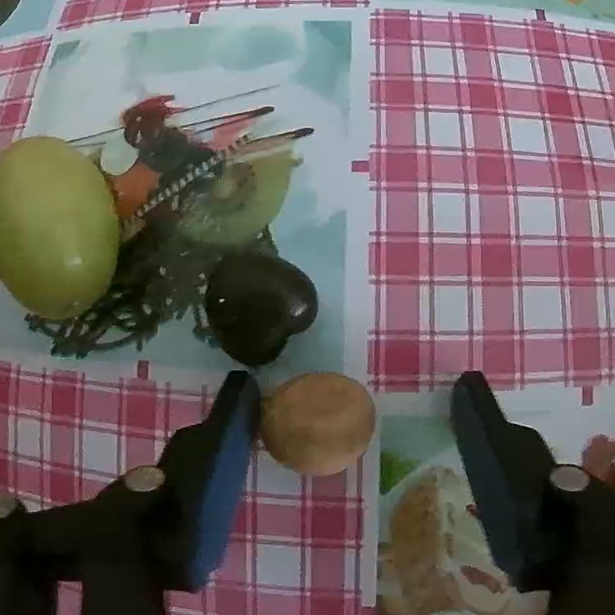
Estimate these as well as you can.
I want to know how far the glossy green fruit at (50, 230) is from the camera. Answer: approximately 10.3 cm
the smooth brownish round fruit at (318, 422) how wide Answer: approximately 2.5 cm
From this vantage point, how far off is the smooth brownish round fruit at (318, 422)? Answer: approximately 10.3 cm
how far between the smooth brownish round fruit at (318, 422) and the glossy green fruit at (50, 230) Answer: approximately 7.6 cm
